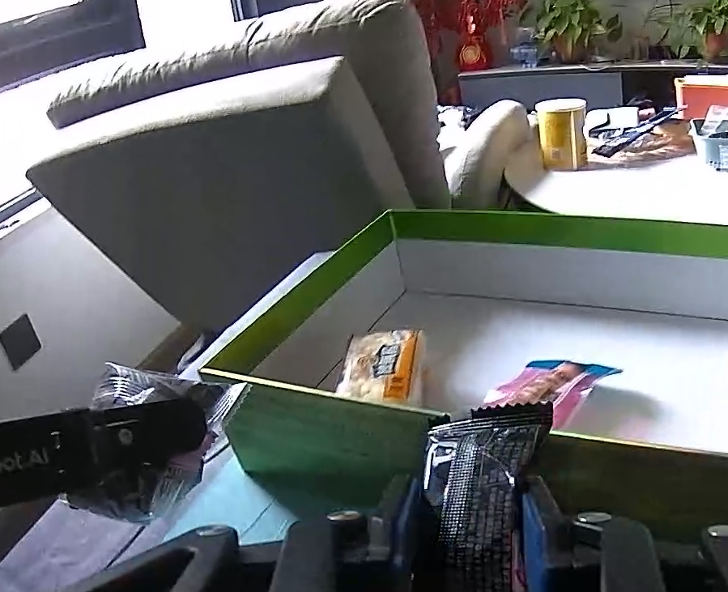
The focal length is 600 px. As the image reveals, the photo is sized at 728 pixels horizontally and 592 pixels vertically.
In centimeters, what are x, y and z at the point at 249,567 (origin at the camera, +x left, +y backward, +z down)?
(1.9, -8.7, 4.2)

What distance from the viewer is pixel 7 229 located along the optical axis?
1.08 m

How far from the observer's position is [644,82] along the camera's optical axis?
209.3 centimetres

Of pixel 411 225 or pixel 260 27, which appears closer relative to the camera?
pixel 411 225

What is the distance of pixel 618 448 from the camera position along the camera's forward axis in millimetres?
185

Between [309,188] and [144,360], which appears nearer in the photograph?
[309,188]

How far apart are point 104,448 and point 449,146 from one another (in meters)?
1.09

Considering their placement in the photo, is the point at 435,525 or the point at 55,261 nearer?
the point at 435,525

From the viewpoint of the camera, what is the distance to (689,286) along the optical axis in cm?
34.3

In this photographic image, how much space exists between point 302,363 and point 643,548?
0.30m

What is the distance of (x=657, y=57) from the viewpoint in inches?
84.69

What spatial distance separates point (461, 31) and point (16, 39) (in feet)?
5.91

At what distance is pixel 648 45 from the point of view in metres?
2.18

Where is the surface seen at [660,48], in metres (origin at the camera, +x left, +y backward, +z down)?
(-1.184, -2.147, -1.065)

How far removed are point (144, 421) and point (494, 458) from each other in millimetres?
98

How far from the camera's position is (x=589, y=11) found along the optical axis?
6.865 feet

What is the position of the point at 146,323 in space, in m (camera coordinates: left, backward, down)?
(0.555, -1.460, 0.061)

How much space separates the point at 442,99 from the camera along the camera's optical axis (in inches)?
100.53

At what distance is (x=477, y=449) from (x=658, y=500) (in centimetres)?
10.2

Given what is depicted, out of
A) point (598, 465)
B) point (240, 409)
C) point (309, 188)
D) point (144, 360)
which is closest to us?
point (598, 465)

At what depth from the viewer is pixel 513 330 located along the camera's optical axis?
1.269 ft

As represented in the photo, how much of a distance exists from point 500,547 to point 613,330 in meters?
0.28

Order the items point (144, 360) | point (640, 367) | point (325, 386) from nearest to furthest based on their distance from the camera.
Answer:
point (640, 367), point (325, 386), point (144, 360)
